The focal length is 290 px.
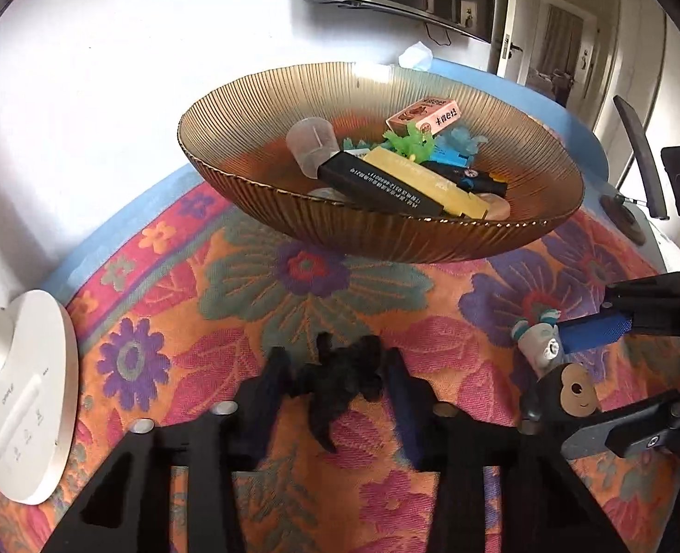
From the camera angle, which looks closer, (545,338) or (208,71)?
(545,338)

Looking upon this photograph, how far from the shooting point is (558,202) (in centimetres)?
12.8

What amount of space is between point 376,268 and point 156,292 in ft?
0.426

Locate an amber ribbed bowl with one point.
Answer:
[383, 241]

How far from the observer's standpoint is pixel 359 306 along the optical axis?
142 millimetres

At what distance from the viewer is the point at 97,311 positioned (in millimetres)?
130

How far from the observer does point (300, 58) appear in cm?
29.5

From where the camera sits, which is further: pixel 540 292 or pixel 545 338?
pixel 540 292

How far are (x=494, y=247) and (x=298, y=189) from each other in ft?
0.478

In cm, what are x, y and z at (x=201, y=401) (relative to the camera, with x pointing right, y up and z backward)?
(-6.2, -5.6, -10.8)

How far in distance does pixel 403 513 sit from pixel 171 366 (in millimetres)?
124

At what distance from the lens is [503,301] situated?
144mm

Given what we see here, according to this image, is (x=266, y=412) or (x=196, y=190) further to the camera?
(x=196, y=190)

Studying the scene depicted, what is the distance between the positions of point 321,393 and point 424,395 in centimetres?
4.2

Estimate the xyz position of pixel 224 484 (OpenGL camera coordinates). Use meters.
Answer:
(-0.026, -0.047, -0.047)

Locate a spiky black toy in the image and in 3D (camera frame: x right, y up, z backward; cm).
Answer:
[342,385], at (0.1, -4.2, -10.5)

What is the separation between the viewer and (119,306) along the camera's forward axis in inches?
5.30

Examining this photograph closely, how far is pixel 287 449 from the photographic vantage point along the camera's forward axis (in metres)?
0.098

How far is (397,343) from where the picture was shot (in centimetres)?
13.0
